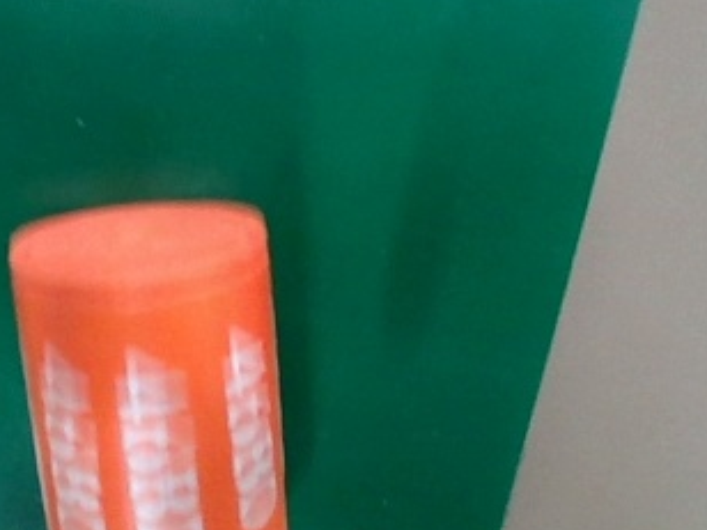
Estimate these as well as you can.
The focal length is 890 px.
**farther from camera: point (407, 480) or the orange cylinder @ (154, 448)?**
point (407, 480)

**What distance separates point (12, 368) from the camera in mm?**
roughly 178 mm

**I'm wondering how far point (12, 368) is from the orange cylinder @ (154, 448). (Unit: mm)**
roughly 58 mm

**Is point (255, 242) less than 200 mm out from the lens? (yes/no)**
yes

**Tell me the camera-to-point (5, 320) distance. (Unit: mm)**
roughly 175 mm

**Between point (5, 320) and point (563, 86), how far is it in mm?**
roughly 123 mm

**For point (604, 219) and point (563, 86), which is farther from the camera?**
point (604, 219)

